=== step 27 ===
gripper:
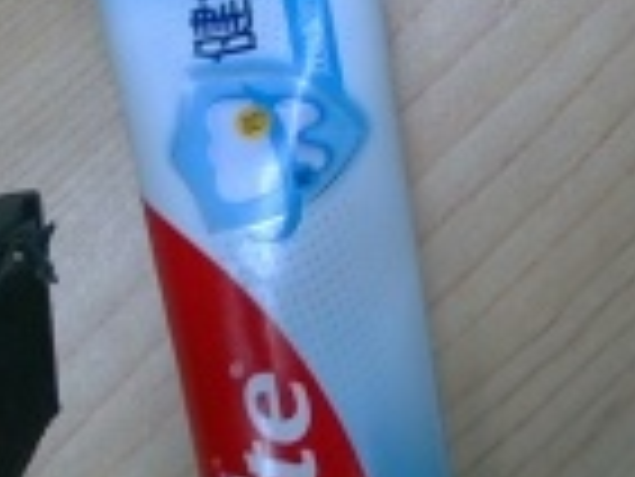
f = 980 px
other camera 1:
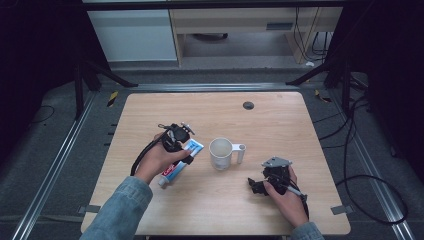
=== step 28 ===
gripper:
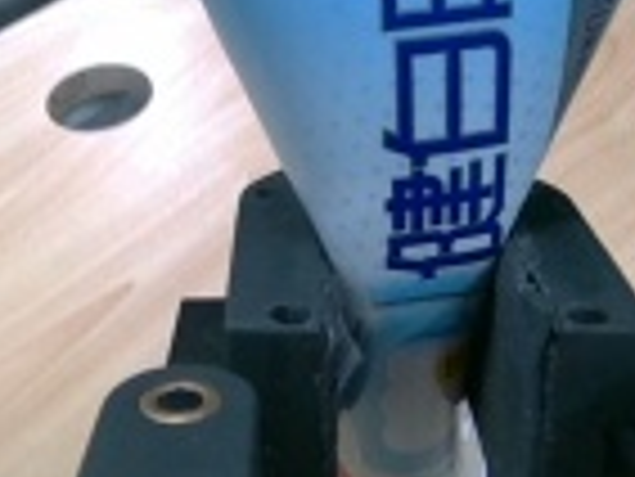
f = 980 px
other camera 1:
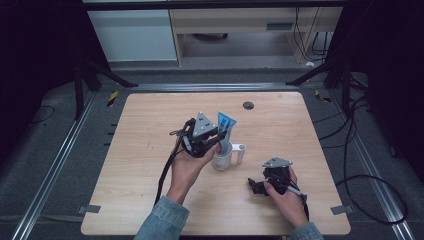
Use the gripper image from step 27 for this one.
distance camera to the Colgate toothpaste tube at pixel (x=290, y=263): 15.2 centimeters.
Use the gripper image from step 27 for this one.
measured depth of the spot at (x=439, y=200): 17.7 centimeters.
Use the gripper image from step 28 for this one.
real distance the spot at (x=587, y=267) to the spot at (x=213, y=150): 34.7 centimeters.
